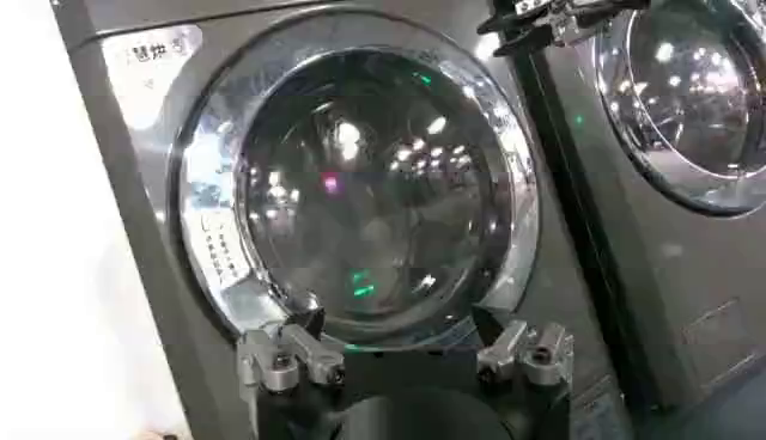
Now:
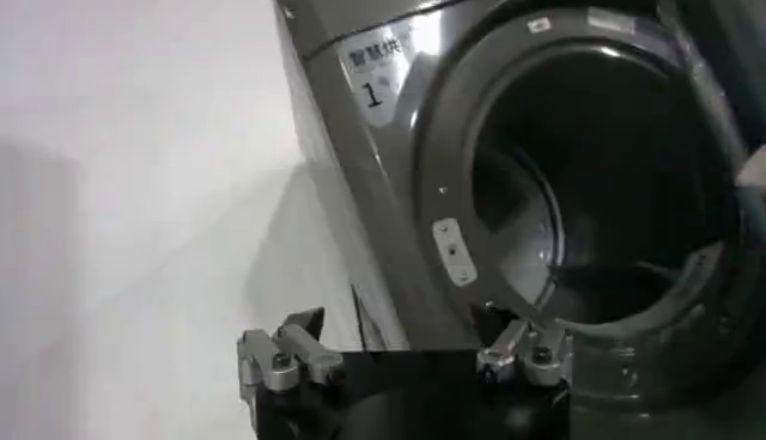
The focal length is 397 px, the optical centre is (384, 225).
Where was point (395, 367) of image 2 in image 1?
on the gripper
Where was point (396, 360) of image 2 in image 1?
on the gripper
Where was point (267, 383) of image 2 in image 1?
on the gripper
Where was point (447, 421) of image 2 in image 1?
on the gripper
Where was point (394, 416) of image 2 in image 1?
on the gripper
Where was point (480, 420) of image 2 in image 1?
on the gripper
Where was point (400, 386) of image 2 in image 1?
on the gripper
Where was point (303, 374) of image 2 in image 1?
on the gripper
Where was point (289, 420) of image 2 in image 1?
on the gripper
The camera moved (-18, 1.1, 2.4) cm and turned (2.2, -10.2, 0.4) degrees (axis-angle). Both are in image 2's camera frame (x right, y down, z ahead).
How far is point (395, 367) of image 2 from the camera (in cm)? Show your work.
Same point in image 1: it moves with the camera, so can't triangulate
Depth ≈ 13.5 cm
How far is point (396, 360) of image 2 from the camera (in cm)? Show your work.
Same point in image 1: it moves with the camera, so can't triangulate
Depth ≈ 13.9 cm
